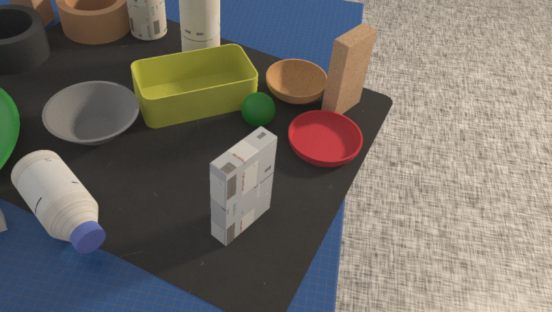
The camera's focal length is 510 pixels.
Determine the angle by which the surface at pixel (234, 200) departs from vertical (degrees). 0 deg.
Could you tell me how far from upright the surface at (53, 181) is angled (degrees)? 88 deg.
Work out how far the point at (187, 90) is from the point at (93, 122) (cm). 13.1 centimetres.
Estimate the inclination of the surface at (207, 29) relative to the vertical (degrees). 0 deg.
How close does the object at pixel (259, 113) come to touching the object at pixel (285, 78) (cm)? 1.6 centimetres.
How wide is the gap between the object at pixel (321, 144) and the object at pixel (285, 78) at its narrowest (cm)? 1.5 centimetres.
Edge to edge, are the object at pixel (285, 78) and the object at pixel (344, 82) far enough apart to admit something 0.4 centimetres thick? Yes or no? Yes.
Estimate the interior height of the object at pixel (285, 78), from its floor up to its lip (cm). 2.6 centimetres.
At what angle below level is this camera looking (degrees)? 46 deg.
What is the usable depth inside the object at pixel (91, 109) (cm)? 3.2 centimetres.
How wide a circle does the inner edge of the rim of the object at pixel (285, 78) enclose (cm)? 7.9 centimetres.
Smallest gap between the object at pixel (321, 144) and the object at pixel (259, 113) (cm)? 2.4 centimetres.
